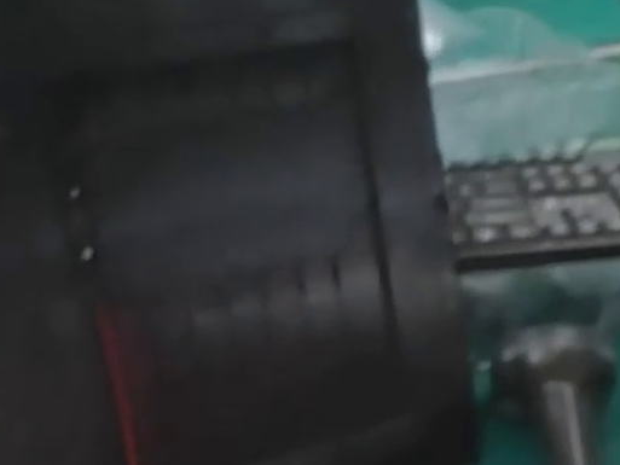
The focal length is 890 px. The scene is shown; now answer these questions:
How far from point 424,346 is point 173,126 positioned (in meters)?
0.18

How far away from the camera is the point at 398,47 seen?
0.45m

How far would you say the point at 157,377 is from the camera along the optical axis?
1.441 feet

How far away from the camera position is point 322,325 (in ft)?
1.53

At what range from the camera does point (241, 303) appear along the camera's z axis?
0.45 metres

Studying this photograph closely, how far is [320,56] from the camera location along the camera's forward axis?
0.43 m

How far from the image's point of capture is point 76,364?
42.6 cm

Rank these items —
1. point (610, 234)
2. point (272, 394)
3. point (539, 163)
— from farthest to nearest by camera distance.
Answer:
point (539, 163), point (610, 234), point (272, 394)

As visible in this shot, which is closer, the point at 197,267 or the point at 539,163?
the point at 197,267

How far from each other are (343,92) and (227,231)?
0.293 ft

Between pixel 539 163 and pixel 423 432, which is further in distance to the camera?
pixel 539 163

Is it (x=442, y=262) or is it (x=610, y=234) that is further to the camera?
(x=610, y=234)

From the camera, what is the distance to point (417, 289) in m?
0.48

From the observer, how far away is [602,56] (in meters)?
0.89

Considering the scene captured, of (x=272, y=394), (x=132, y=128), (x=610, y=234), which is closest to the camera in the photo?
(x=132, y=128)

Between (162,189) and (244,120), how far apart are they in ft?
0.17

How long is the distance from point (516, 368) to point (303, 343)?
12.4 centimetres

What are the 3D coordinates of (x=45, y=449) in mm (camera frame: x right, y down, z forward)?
(-122, 100, 429)

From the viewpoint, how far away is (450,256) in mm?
482

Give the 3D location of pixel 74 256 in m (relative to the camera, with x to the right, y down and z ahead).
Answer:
(-0.106, 0.010, 0.413)

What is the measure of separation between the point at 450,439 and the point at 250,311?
0.462 feet

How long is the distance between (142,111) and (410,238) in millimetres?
155

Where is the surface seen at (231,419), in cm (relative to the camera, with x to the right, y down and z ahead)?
(-3.9, 9.5, 46.2)
